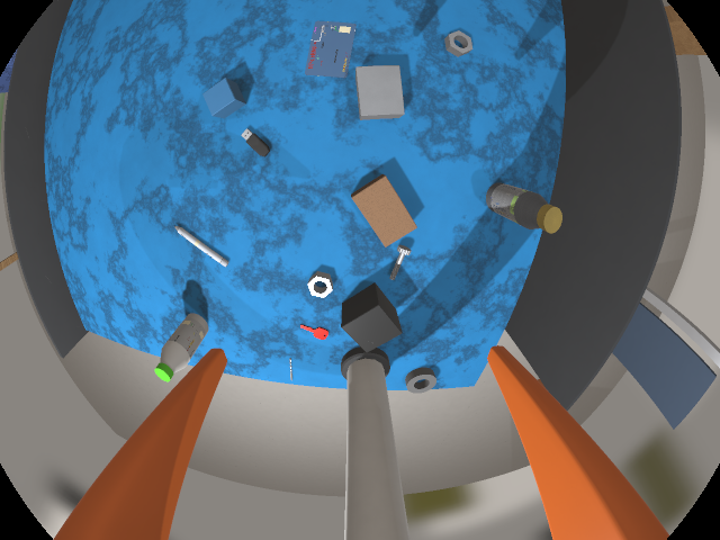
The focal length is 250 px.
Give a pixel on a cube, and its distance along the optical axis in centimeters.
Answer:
(370, 318), 33.2 centimeters

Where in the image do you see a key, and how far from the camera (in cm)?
(317, 332), 41.2 cm

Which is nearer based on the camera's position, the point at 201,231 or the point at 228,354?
the point at 201,231

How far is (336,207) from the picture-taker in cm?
32.8

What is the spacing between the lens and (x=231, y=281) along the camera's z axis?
37.0cm

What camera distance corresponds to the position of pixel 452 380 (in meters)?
0.49

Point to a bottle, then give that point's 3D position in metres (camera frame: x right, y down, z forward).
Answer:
(523, 207), at (0.187, -0.071, 0.243)

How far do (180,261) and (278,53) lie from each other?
349mm

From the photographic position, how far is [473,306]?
0.41m

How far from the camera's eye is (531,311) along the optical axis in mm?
623

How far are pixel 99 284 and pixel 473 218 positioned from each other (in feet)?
2.51

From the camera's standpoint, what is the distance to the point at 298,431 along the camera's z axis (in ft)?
6.31

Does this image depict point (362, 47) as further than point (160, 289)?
No

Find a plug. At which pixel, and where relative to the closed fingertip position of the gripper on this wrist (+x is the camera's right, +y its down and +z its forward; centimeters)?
(255, 143), offset (-13.1, -19.6, 18.5)

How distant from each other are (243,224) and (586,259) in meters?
0.71

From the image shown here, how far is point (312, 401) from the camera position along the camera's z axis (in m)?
1.71

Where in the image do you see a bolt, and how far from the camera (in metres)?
(399, 260), 0.350 metres

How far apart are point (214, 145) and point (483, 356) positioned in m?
0.60

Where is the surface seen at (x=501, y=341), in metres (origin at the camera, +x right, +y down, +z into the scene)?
(0.978, 0.495, 1.528)

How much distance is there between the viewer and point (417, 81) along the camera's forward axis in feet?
0.84

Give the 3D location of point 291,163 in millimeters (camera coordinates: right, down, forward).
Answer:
(-88, -137, 300)

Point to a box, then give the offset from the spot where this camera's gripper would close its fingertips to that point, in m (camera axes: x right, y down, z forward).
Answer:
[384,210], offset (0.030, -0.107, 0.210)

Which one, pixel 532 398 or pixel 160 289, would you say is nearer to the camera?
pixel 532 398
